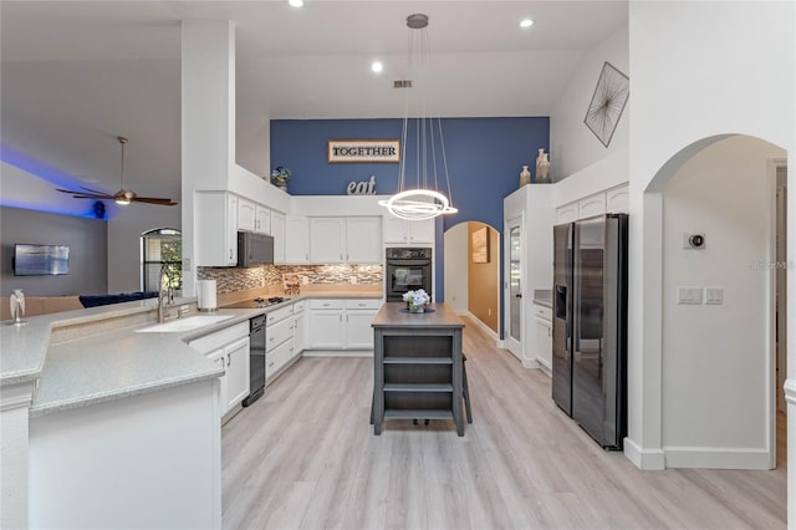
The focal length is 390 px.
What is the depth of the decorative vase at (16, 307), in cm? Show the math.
Opposite edges: (17, 289), (17, 325)
Physical size: about 20.7 cm
Size in pixels = 325 - 289 = 36 px
Depth = focal length * physical size / size in pixels = 390 * 20.7 / 36 = 224.2 cm
